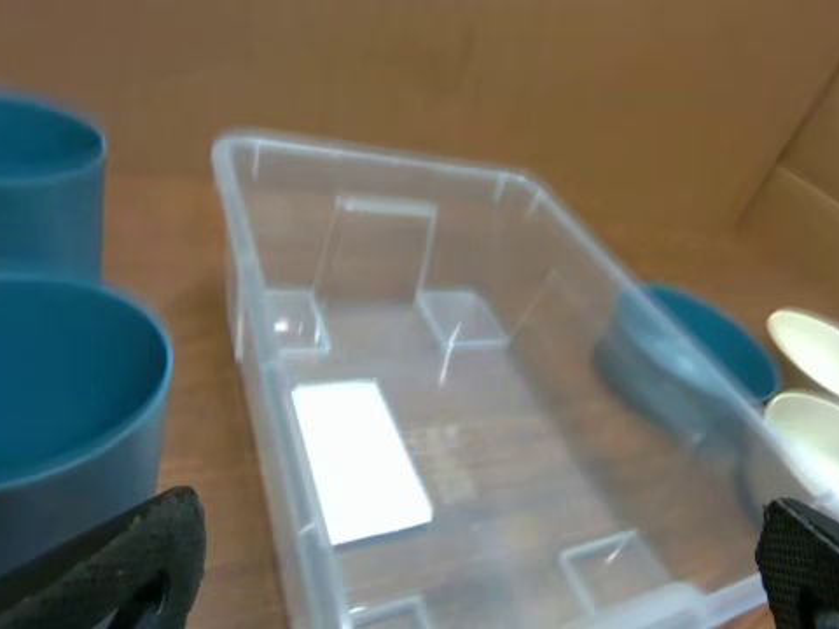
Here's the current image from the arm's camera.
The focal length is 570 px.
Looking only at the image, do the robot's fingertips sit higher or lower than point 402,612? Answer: higher
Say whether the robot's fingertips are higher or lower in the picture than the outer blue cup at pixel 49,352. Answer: lower
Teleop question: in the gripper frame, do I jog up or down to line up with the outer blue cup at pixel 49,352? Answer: down
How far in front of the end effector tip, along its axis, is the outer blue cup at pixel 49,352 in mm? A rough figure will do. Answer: 109
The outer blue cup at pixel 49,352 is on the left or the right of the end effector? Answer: left
